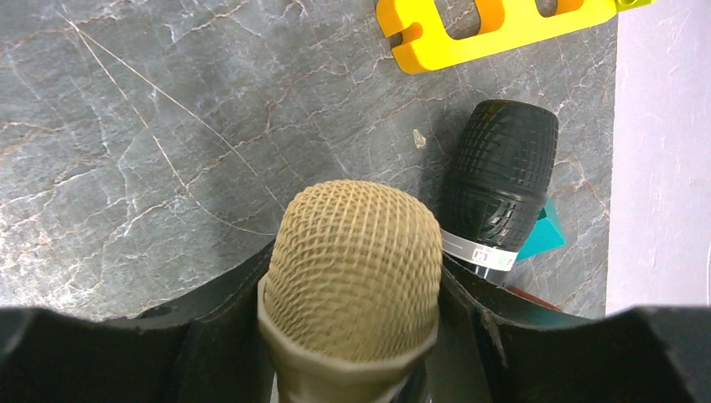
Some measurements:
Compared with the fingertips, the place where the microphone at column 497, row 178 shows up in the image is higher.
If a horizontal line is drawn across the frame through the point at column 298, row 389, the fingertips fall above it.
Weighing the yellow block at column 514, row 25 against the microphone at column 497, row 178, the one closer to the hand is the microphone.
